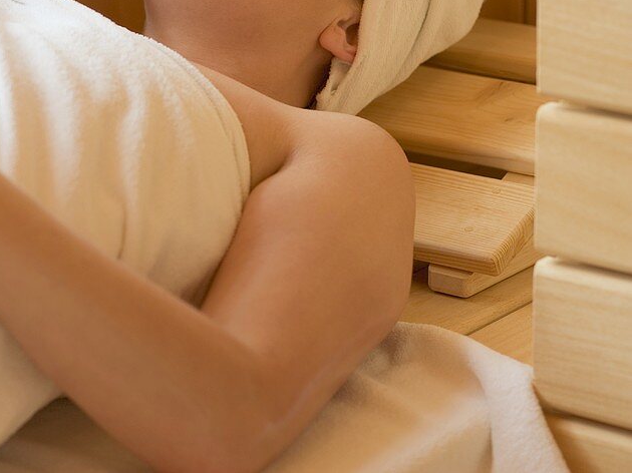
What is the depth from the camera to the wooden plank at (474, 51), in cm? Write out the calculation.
Edge pixels: (426, 63), (536, 81)
Physical span across the view ≈ 8.0 cm
Span in the image = sqrt((536 - 426)^2 + (81 - 63)^2) = 111 px
Focal length ≈ 2770 px
Distance = focal length * physical span / span in the image = 2770 * 8.0 / 111 = 199.6 cm
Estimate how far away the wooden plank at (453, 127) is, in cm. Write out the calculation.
Edge pixels: (362, 112), (533, 143)
Physical span across the view ≈ 11.8 cm
Span in the image = sqrt((533 - 362)^2 + (143 - 112)^2) = 174 px
Distance = focal length * physical span / span in the image = 2770 * 11.8 / 174 = 187.9 cm
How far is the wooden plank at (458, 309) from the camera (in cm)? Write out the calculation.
Edge pixels: (404, 312), (531, 300)
Physical span across the view ≈ 7.7 cm
Span in the image = sqrt((531 - 404)^2 + (312 - 300)^2) = 128 px
Distance = focal length * physical span / span in the image = 2770 * 7.7 / 128 = 166.6 cm
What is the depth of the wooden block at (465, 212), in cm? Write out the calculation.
Edge pixels: (414, 219), (534, 219)
Physical span across the view ≈ 7.4 cm
Span in the image = 534 - 414 = 120 px
Distance = focal length * physical span / span in the image = 2770 * 7.4 / 120 = 170.8 cm
